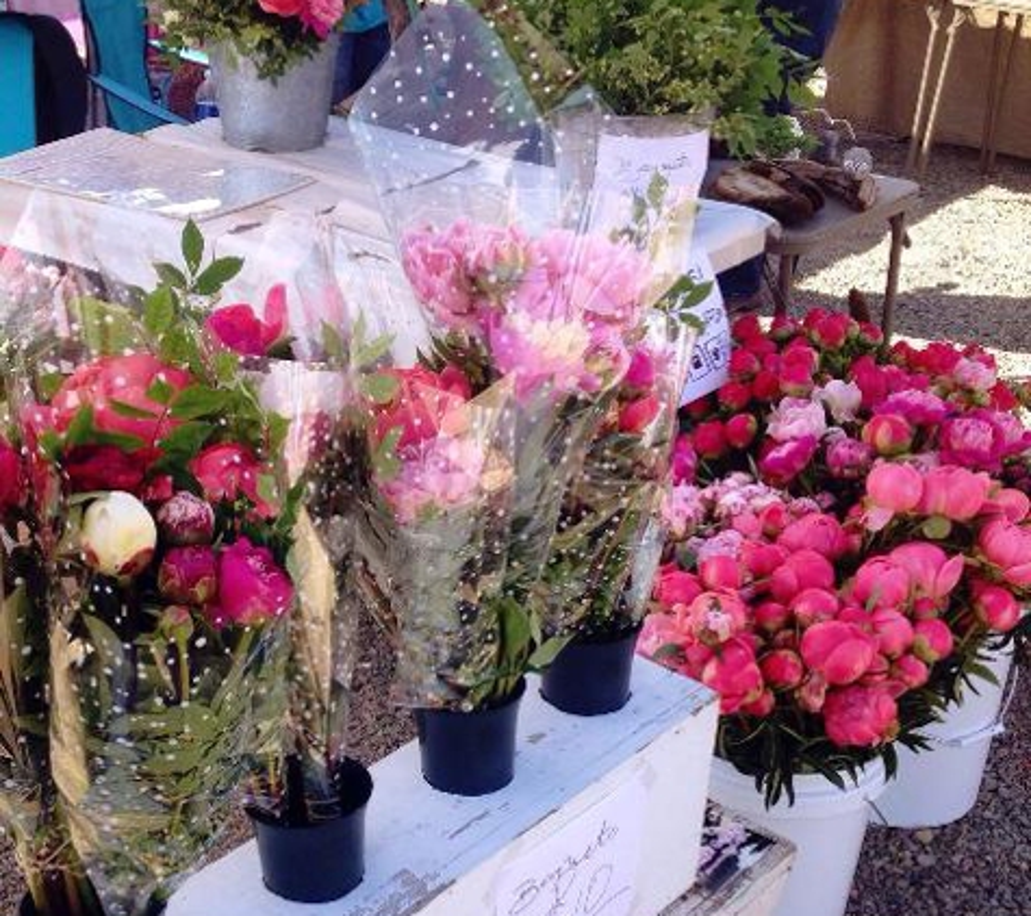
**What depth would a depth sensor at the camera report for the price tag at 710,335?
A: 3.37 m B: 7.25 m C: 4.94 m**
A

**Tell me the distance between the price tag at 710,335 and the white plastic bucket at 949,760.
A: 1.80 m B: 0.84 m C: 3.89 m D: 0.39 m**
B

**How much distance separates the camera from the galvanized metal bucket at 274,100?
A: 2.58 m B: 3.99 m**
B

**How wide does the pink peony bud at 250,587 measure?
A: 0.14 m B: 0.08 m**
B

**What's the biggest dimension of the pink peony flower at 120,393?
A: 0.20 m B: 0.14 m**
B

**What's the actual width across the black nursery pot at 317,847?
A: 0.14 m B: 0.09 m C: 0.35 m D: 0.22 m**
A

